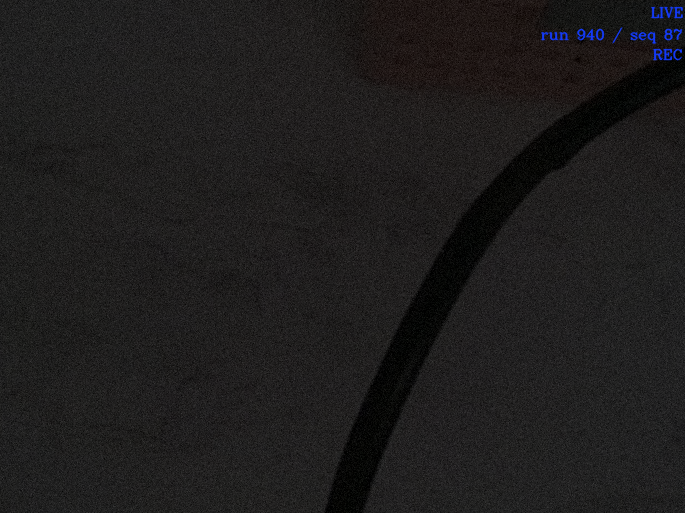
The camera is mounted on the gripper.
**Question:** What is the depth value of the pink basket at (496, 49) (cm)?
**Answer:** 35.4 centimeters.

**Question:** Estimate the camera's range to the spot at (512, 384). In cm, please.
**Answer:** 34.4 centimeters.

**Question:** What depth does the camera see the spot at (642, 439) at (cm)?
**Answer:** 34.1 centimeters.

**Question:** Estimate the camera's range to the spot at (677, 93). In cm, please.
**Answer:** 38.4 centimeters.

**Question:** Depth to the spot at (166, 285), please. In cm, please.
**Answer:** 34.3 centimeters.

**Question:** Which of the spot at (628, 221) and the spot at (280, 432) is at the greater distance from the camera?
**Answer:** The spot at (628, 221).

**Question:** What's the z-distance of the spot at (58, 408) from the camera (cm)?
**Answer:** 32.0 centimeters.

